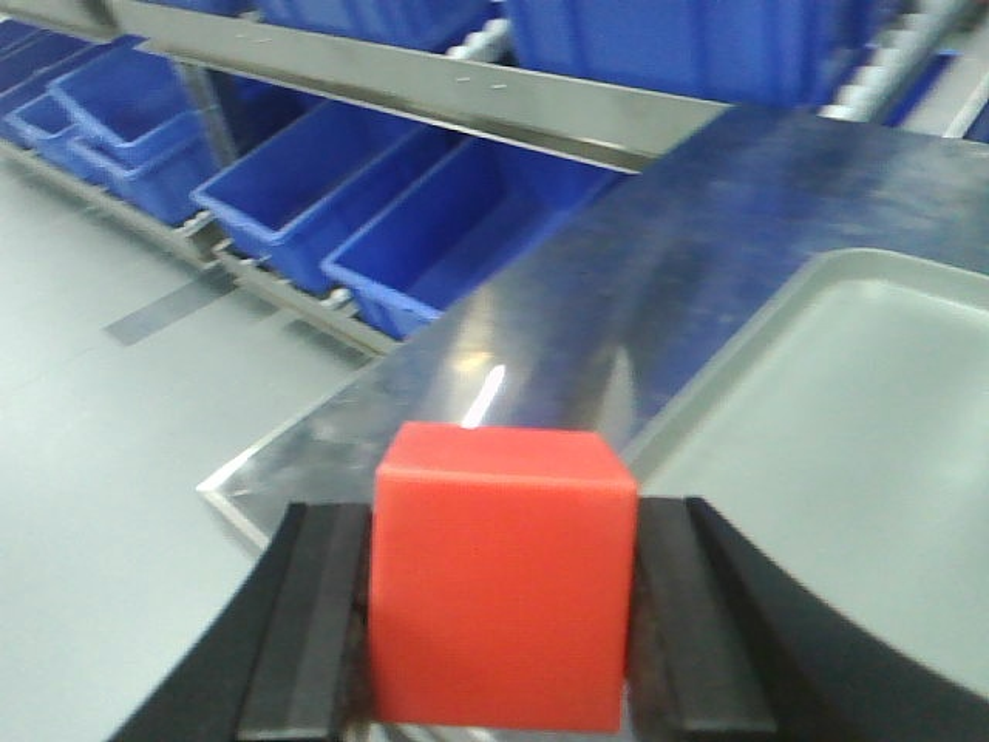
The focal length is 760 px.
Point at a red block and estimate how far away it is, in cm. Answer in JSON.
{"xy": [502, 611], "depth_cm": 10.0}
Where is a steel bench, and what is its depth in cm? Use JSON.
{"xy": [618, 325], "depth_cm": 45.0}
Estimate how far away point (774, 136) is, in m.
0.587
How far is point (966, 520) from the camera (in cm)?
31.8
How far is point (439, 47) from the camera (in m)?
0.913
